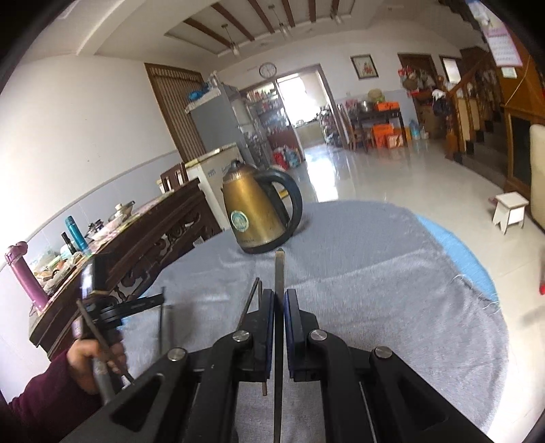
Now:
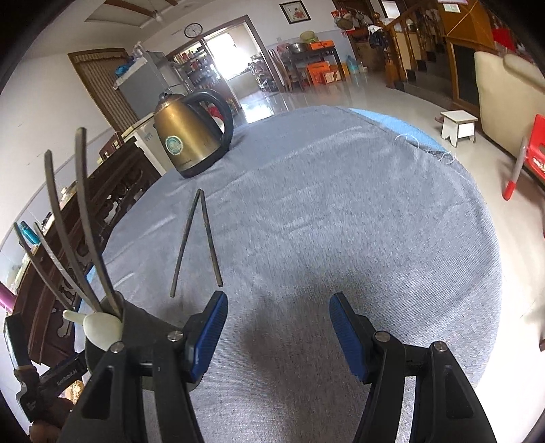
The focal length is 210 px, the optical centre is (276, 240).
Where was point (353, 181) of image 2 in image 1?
[403, 326]
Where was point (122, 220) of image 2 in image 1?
[172, 266]
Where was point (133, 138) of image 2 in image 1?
[196, 179]
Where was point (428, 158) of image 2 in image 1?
[475, 309]
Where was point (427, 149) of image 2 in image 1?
[478, 293]
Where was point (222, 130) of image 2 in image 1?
[290, 216]
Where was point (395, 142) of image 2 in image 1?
[452, 282]
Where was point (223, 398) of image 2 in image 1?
out of view
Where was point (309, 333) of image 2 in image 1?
out of view
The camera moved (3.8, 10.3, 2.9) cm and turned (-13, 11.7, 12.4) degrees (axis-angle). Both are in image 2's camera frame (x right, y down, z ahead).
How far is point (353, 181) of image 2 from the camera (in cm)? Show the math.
In image 1: (403, 326)
Lens distortion: too large to triangulate
Depth by eye ≈ 25.4 cm
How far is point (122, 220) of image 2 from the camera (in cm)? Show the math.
In image 1: (172, 266)
Lens distortion: too large to triangulate
Depth by eye ≈ 55.4 cm
